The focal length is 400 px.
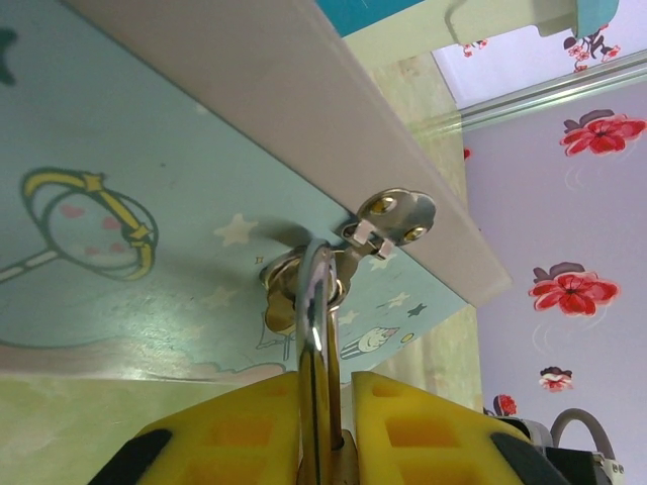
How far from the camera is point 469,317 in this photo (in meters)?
0.59

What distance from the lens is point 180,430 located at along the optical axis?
63 mm

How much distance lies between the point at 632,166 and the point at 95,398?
0.78 meters

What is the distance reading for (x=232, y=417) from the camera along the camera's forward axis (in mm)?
70

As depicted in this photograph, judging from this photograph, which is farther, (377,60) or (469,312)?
(469,312)

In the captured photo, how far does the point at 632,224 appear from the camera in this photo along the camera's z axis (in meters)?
0.61

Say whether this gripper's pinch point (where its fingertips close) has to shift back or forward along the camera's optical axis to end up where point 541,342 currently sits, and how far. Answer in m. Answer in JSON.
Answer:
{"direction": "forward", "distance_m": 0.529}

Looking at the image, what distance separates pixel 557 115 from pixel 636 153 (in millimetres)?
143

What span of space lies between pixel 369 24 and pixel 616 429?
2.057 ft

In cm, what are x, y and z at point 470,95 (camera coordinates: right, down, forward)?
(28.1, -28.0, 75.5)

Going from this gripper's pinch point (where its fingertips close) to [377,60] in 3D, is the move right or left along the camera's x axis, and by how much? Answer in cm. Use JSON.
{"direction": "right", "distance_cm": 3.6}

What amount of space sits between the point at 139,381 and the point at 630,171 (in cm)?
75.6

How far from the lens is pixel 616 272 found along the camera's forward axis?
0.60 m

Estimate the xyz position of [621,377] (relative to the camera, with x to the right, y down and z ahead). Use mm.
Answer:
(424, 193, 561)

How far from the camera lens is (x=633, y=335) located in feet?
1.86

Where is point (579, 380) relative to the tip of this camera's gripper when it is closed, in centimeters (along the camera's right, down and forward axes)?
(37.9, 17.6, 48.9)

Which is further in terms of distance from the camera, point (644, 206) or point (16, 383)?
point (644, 206)

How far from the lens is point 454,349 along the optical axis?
49.8 cm

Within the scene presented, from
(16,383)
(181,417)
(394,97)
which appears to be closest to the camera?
(181,417)

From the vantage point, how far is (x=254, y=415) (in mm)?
70

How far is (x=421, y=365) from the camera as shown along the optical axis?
39.4 centimetres

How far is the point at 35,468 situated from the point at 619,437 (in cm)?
68.2

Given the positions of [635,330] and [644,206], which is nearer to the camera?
[635,330]

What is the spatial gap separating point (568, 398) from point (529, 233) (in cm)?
26.6

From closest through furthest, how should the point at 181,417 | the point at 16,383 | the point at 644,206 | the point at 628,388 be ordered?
the point at 181,417
the point at 16,383
the point at 628,388
the point at 644,206

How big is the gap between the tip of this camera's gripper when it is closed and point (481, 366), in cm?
64.6

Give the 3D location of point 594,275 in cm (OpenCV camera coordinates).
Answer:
(42.3, 5.2, 61.3)
